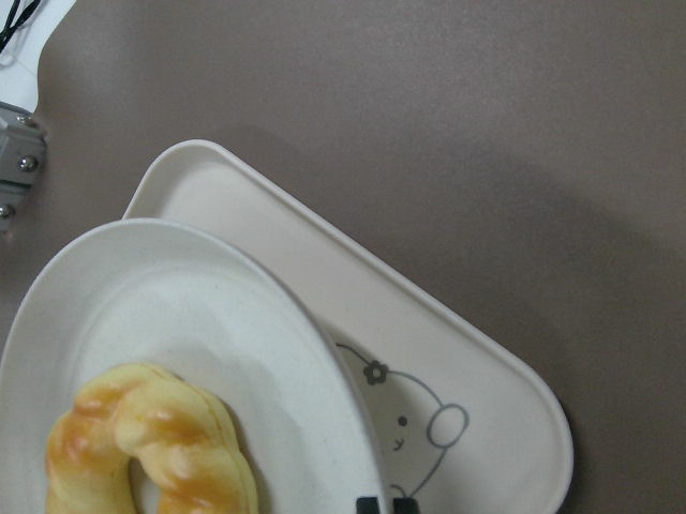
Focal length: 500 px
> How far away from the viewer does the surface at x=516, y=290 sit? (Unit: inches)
7.0 in.
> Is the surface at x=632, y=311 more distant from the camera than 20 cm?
No.
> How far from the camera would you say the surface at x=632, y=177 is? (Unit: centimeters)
16.3 cm.
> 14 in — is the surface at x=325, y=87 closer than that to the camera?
Yes.
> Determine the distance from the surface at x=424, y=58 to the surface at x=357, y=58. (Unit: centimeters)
3.0 cm.
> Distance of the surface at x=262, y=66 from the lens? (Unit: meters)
0.229 m.
